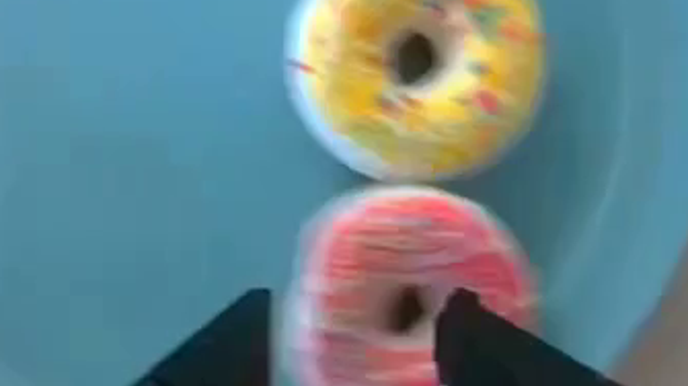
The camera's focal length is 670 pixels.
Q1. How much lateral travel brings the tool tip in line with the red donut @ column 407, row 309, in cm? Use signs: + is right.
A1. 0.9

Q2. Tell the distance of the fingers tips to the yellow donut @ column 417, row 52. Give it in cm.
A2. 5.4

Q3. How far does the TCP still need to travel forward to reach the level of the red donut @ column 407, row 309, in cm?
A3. 1.7

